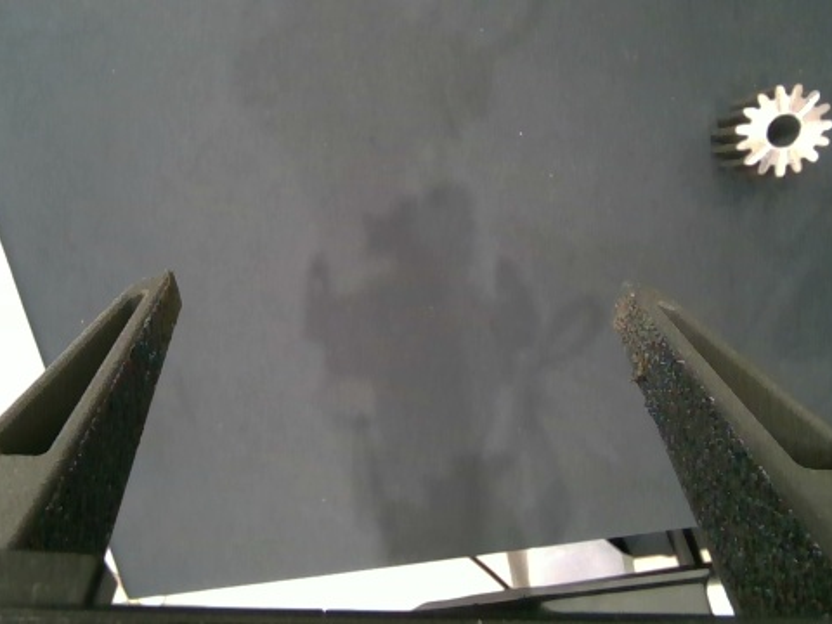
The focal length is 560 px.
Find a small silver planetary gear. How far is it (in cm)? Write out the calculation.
Position in the image: (768, 137)
Endpoints: (754, 103), (799, 170)
Span in pixels = sqrt((799 - 754)^2 + (170 - 103)^2) = 81 px
Real span ≈ 4.0 cm
Distance from the camera = focal length * real span / span in pixels = 560 * 4.0 / 81 = 27.7 cm
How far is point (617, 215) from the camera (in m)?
0.31
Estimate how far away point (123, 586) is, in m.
0.40
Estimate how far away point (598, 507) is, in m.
0.35
